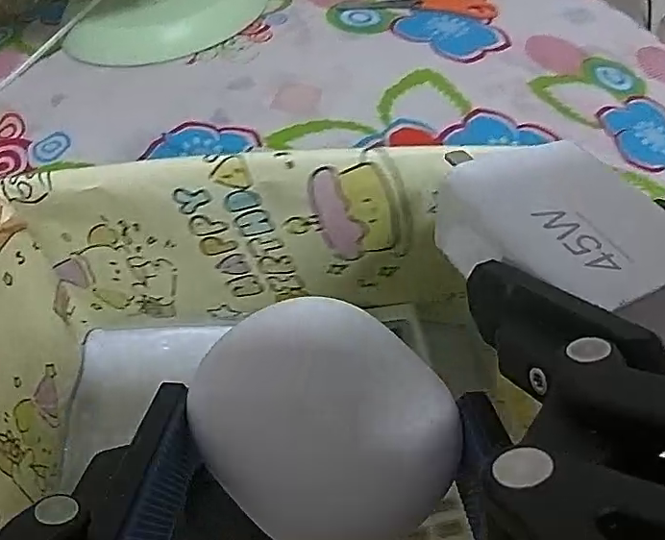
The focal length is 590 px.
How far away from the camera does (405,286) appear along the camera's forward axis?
8.75 inches

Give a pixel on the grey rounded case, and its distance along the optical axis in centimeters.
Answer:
(323, 429), 9.8 centimeters

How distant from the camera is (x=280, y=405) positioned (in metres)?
0.101

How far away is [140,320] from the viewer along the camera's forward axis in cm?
23.6

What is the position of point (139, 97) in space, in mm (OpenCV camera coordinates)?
(-127, -113, 363)

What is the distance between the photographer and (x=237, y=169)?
183 mm

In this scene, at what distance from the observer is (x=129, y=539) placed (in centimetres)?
7.3

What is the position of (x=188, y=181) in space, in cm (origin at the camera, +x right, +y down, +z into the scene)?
(-4.6, -2.8, 18.3)

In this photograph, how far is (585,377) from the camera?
0.076 meters

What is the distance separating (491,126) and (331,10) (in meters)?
0.171

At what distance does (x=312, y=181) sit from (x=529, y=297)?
3.84 inches

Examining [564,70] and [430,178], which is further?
[564,70]

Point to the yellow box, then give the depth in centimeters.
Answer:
(6, 305), 18.0 centimeters

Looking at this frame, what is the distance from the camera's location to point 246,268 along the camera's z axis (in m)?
0.213

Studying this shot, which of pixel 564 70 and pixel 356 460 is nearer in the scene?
pixel 356 460

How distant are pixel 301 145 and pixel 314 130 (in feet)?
0.053

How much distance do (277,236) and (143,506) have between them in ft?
0.431

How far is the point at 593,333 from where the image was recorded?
3.56 inches

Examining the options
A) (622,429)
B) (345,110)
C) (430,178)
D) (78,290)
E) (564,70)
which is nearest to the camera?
(622,429)
